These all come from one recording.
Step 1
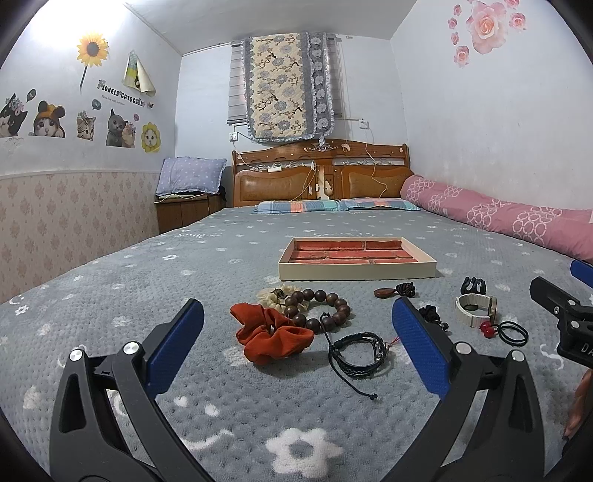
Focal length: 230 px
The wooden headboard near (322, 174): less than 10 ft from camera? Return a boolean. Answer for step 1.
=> true
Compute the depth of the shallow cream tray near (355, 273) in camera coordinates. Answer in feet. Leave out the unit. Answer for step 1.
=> 1.4
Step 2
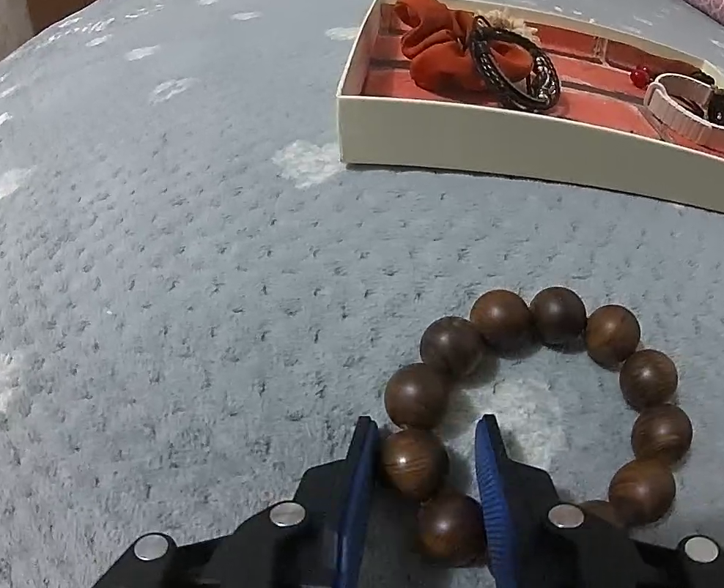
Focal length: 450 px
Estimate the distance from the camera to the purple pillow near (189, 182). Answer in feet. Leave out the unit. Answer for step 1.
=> 6.2
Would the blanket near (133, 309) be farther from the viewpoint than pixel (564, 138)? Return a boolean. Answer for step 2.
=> false
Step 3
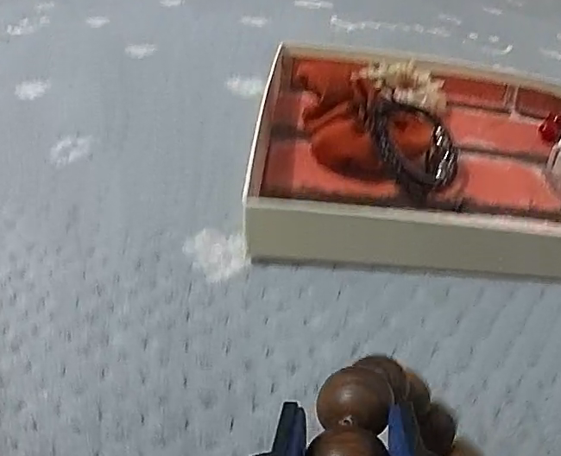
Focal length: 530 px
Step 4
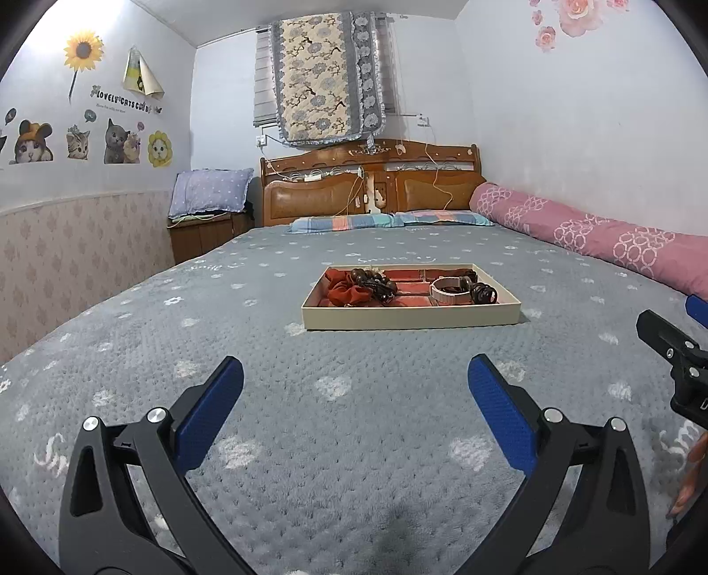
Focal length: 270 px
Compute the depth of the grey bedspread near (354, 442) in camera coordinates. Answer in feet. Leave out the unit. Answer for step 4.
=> 0.6
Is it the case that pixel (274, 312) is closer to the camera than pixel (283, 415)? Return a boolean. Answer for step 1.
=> false
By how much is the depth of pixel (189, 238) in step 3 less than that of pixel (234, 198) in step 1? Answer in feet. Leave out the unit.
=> 5.9
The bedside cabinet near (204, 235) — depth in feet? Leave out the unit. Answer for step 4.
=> 5.8
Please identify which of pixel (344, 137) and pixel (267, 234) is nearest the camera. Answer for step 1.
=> pixel (267, 234)
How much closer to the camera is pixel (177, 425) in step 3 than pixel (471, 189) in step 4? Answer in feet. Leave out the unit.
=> 5.6
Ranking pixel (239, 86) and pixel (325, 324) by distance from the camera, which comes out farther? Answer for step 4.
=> pixel (239, 86)
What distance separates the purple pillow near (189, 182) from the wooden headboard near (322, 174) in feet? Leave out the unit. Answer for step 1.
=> 4.0
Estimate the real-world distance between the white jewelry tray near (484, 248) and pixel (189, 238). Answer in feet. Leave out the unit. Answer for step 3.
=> 0.5
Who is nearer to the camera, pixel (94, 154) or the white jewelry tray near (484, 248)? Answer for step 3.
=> white jewelry tray near (484, 248)
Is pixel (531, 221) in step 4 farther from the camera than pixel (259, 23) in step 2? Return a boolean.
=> true
